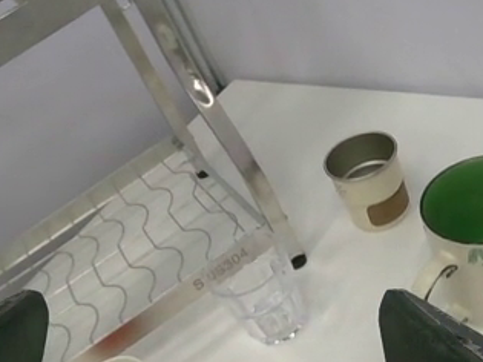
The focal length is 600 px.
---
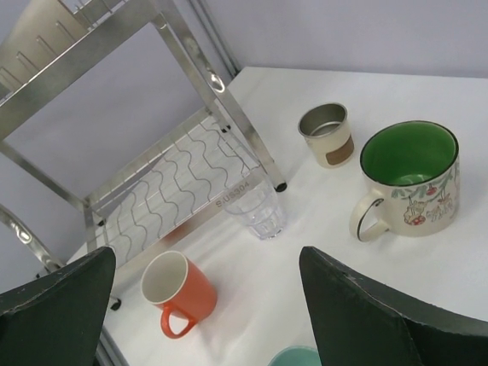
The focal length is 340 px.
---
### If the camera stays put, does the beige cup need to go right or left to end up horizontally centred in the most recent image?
left

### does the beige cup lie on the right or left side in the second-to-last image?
right

